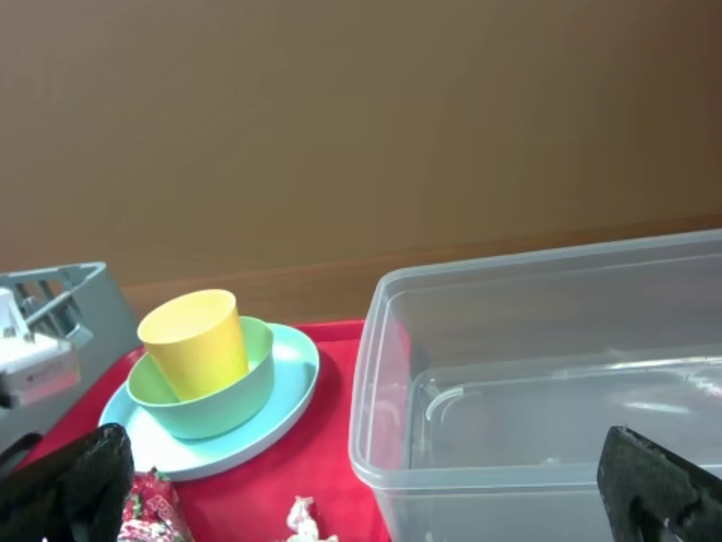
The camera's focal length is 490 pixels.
Suppose the yellow cup gets bumped rightward in the photo. Does that move it toward the centre?
A: yes
B: no
A
If the camera image were accidentally flipped horizontally once, which side of the gripper would the yellow cup be on, left or right?
A: left
B: right
B
To slide the red tray at 238,502 toward the centre of the photo, which side of it should you push on, left or right?
A: right
B: left
B
